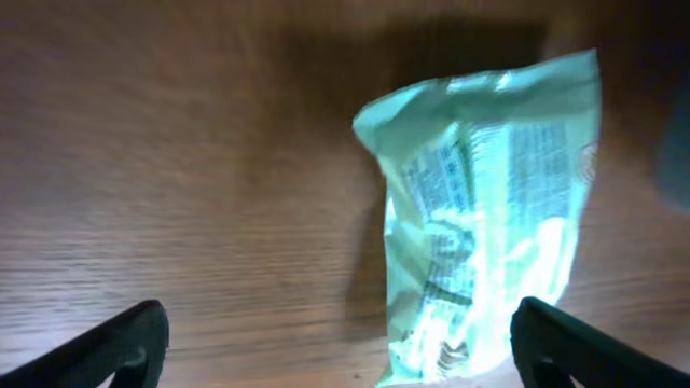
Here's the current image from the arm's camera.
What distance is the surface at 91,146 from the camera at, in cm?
11.1 cm
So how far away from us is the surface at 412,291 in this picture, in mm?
126 mm
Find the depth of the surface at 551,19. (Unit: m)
0.125 m
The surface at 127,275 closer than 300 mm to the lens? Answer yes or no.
Yes
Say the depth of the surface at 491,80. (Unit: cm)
10.6 cm
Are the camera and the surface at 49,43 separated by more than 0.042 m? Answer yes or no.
Yes
